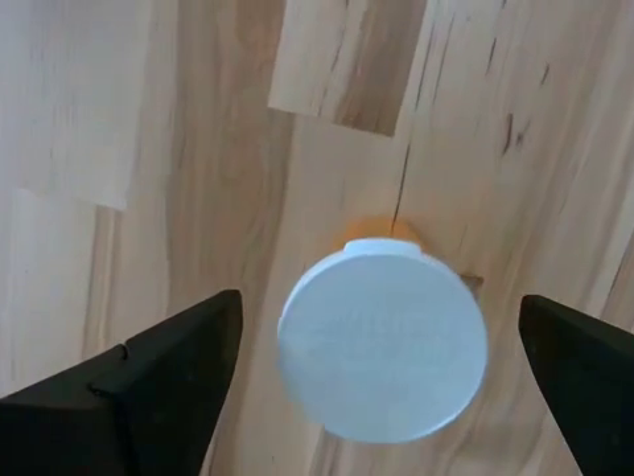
[request] From the camera's viewpoint, is the spot at pixel (317, 74) closer in than the white-capped bottle @ (383, 347)?
[reply] No
[request] The white-capped bottle @ (383, 347) to the spot at pixel (114, 325), how far, in millimetres?
[reply] The distance is about 123 millimetres.
[request] Give the depth of the spot at pixel (432, 241) relative to the camera. Use millimetres.
[reply] Depth: 148 millimetres.
[request] What distance is the spot at pixel (114, 325) from the camera at, in millimetres?
[reply] Looks like 170 millimetres.
